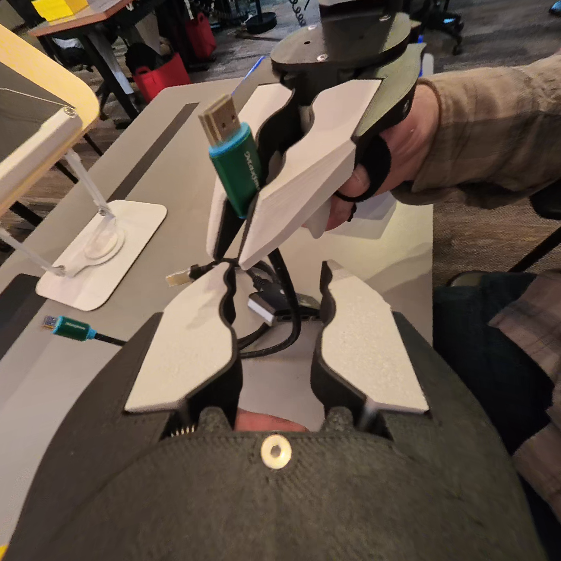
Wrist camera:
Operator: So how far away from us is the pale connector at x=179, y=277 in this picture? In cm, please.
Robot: 33.7 cm
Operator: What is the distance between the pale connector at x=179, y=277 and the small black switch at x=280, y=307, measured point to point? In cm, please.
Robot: 18.0 cm
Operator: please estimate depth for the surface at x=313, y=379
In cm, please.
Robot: 7.6 cm
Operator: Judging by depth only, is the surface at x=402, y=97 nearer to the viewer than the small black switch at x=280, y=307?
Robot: Yep
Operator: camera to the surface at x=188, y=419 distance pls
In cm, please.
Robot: 6.3 cm
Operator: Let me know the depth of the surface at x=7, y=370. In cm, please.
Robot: 34.8 cm
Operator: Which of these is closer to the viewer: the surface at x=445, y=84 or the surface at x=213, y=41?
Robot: The surface at x=445, y=84
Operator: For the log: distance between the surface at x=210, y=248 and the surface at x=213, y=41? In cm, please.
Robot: 398.7 cm
